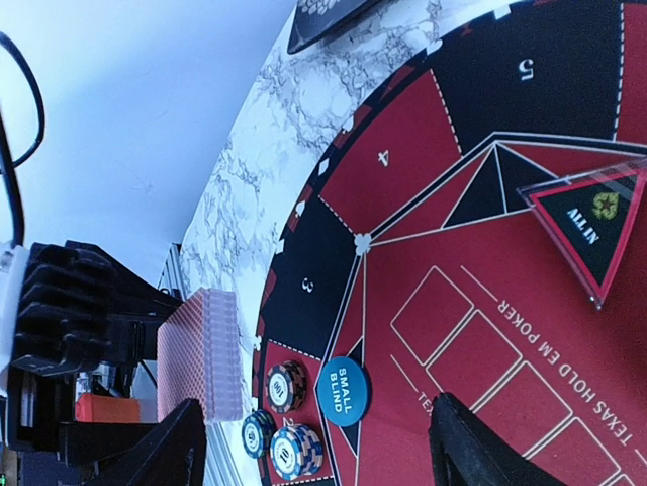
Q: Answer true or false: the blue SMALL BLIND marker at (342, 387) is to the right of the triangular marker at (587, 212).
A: false
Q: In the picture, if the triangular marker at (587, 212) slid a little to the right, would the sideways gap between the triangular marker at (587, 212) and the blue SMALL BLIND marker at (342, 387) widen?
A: yes
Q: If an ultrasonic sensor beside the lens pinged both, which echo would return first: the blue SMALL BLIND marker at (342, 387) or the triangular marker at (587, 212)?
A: the triangular marker
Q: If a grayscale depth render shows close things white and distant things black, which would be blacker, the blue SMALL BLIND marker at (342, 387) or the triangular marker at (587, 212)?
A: the blue SMALL BLIND marker
